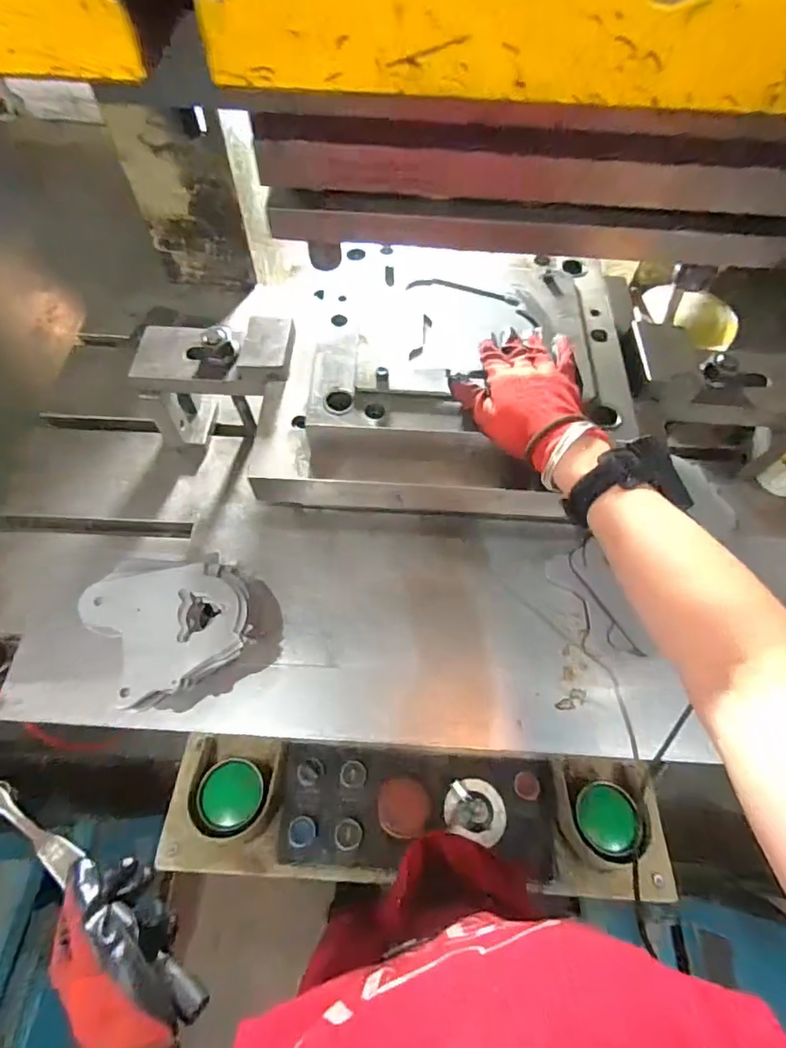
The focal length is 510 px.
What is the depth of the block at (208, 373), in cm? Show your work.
Opposite edges: (128, 374), (288, 374)
Actual size ≈ 20.0 cm
Size in the image = 288 − 128 = 160 px
Depth = focal length × actual size / size in the image = 510 × 20.0 / 160 = 63.8 cm
